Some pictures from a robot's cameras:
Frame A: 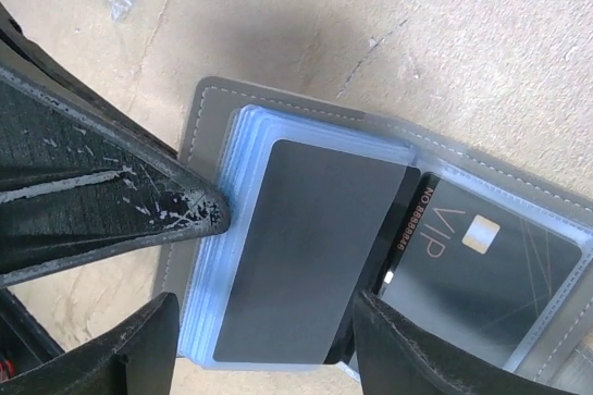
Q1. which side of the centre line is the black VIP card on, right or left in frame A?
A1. right

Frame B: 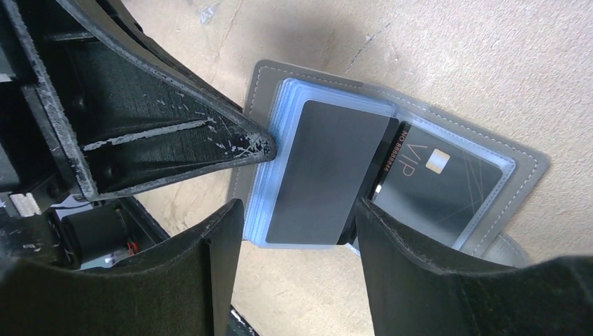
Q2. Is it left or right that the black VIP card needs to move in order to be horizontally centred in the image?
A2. left

